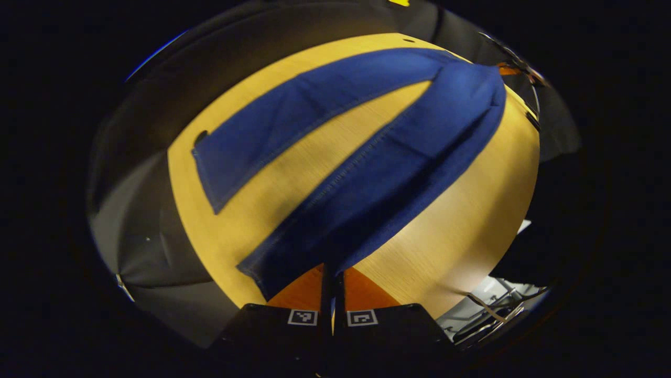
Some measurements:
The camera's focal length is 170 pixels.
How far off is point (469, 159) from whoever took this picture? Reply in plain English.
Point (469, 159) sits 175 millimeters from the camera.
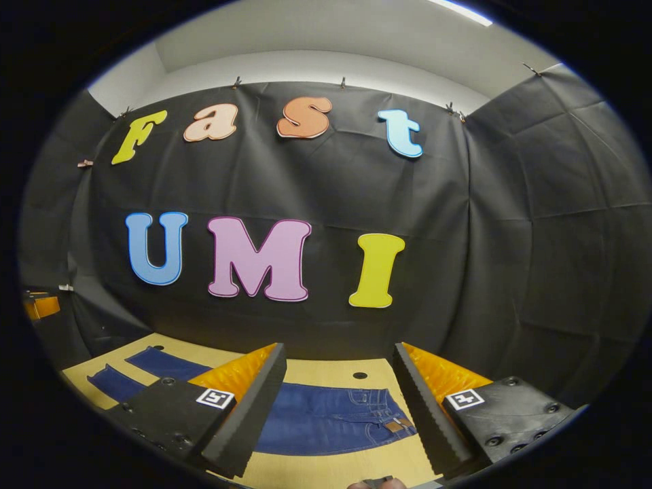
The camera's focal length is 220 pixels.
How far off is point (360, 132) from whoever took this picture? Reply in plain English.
Point (360, 132) sits 797 millimeters from the camera.
